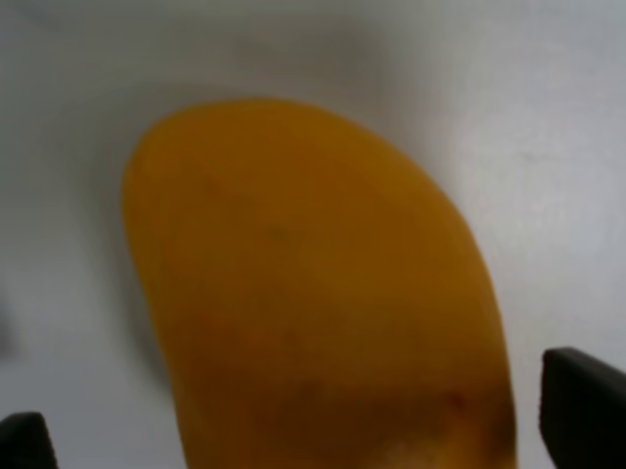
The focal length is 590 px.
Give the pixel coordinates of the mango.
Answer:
(313,294)

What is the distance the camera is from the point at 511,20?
120 mm

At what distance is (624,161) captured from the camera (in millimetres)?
135
